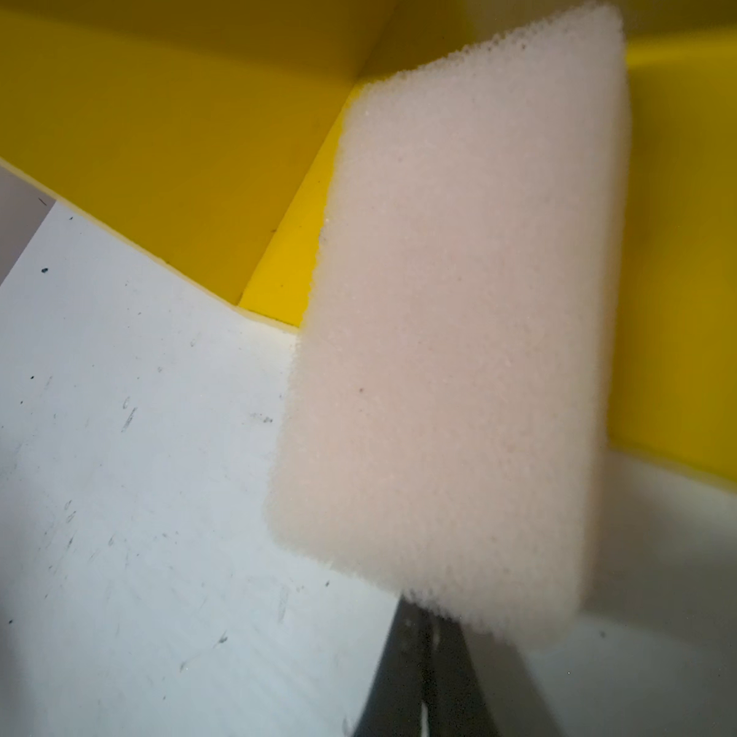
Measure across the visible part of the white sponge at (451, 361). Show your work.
Physical size: about 12.2 cm
Edge pixels: (419, 602), (496, 38)
Size in pixels = sqrt((496 - 419)^2 + (602 - 38)^2) = 569 px
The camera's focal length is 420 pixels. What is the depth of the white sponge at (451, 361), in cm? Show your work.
Distance = focal length * physical size / size in pixels = 420 * 12.2 / 569 = 9.0 cm
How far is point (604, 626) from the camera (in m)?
0.087
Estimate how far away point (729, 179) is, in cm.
9.7
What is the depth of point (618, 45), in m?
0.088
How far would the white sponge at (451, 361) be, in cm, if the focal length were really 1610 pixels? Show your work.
Distance = focal length * physical size / size in pixels = 1610 * 12.2 / 569 = 34.5 cm
